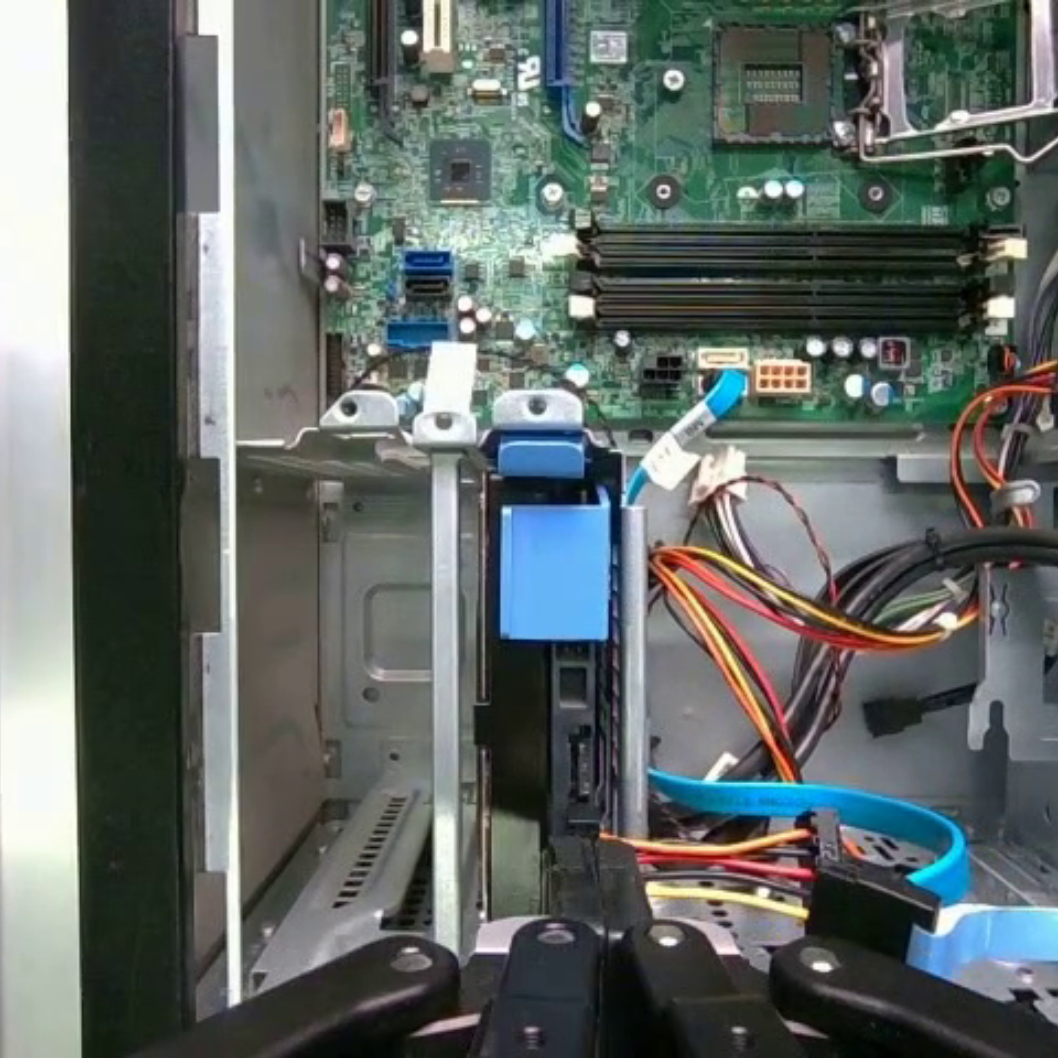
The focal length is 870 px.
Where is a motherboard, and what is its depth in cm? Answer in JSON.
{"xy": [622, 197], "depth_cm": 30.5}
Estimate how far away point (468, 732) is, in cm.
17.5
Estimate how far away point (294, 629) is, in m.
0.285
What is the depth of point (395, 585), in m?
0.323
